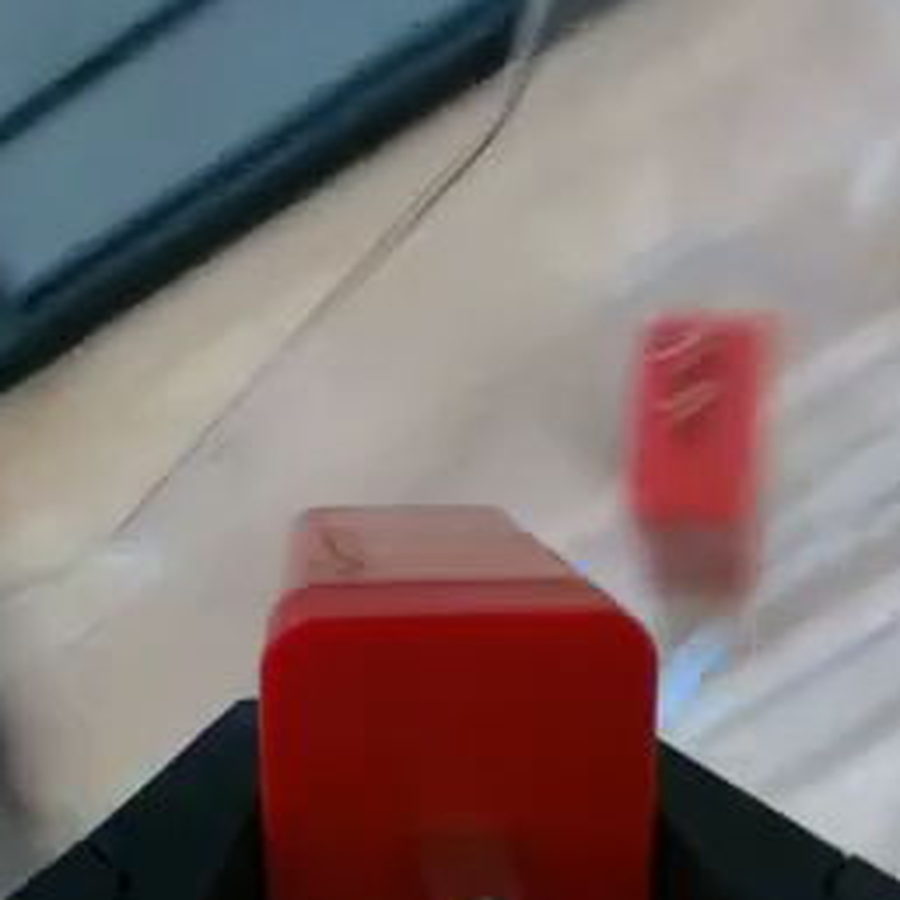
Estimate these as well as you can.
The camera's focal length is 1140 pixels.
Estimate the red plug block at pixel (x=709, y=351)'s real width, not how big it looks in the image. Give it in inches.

1.1

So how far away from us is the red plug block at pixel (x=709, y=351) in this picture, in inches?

9.9

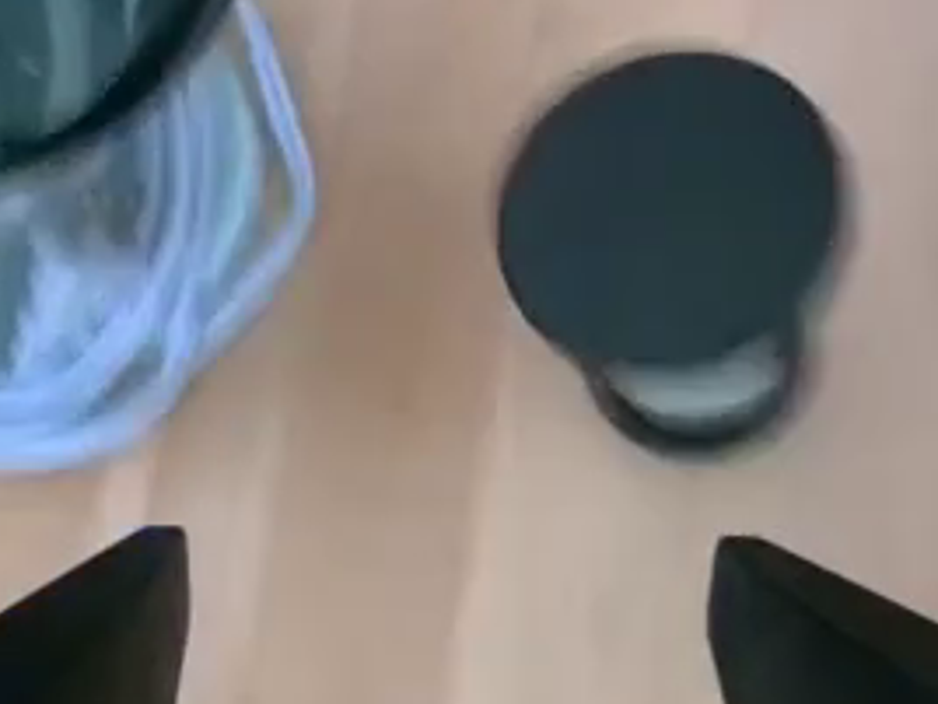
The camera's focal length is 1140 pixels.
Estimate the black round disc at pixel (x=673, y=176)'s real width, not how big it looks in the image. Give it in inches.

1.7

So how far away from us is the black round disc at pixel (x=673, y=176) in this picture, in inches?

5.9

